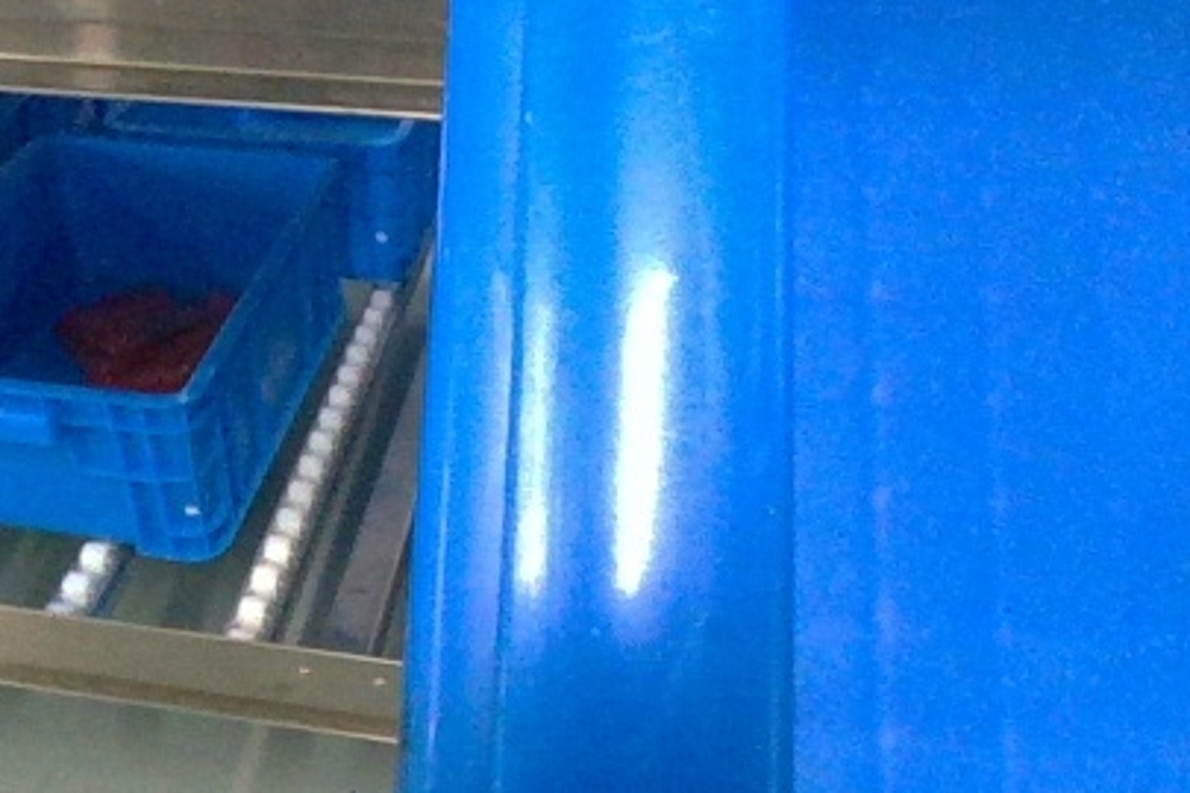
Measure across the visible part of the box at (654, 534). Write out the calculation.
Real size ≈ 2.1 cm
Edges: (418, 534), (788, 534)
Apparent size = 788 - 418 = 370 px
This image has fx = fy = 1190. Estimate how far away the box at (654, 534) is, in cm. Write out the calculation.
Depth = focal length × real size / apparent size = 1190 × 2.1 / 370 = 6.8 cm
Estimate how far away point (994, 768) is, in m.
0.211
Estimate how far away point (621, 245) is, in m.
0.069
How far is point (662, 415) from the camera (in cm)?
6.8
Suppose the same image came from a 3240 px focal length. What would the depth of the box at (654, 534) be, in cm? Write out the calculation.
Depth = focal length × real size / apparent size = 3240 × 2.1 / 370 = 18.4 cm
